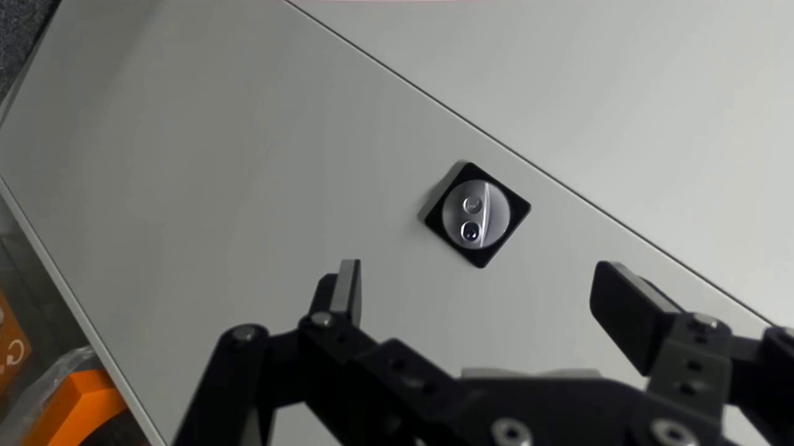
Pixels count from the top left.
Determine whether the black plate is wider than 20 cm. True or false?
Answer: false
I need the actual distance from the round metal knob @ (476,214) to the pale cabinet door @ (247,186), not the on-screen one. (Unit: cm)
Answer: roughly 34.2 cm
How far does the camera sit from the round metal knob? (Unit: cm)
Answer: roughly 47.4 cm
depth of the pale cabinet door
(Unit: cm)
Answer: roughly 62.3 cm
